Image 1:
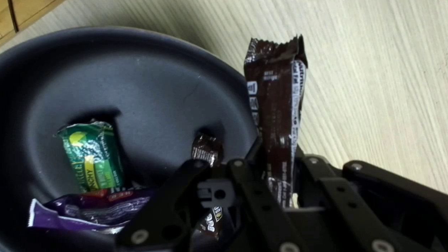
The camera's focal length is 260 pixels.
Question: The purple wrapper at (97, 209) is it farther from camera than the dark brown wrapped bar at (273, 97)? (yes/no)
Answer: yes

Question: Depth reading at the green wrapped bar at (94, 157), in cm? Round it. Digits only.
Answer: 24

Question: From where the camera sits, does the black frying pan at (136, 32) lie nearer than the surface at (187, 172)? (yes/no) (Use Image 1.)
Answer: no

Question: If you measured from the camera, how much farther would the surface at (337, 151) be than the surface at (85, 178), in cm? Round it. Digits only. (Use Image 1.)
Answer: 4

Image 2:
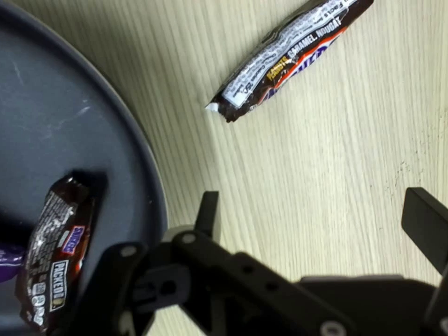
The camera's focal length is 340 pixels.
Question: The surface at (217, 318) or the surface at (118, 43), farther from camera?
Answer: surface at (118, 43)

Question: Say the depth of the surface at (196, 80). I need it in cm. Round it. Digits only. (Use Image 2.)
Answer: 24

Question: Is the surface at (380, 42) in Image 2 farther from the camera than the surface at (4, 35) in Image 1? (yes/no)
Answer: no

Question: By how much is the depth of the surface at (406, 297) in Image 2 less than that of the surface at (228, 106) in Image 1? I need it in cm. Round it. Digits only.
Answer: 17

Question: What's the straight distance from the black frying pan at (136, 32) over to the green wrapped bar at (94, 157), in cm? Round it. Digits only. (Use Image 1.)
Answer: 13

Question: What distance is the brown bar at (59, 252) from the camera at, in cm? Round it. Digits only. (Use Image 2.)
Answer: 24

